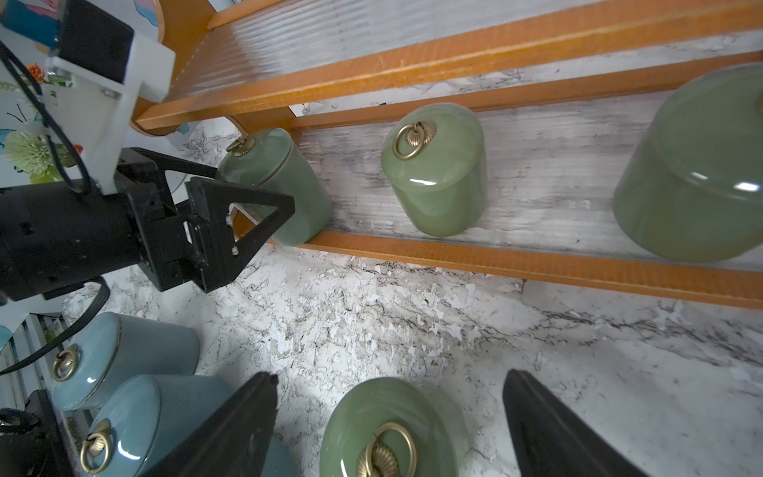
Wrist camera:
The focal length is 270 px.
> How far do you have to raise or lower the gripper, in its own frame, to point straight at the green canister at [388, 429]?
Down: 3.6 cm
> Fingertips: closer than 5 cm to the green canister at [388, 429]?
Yes
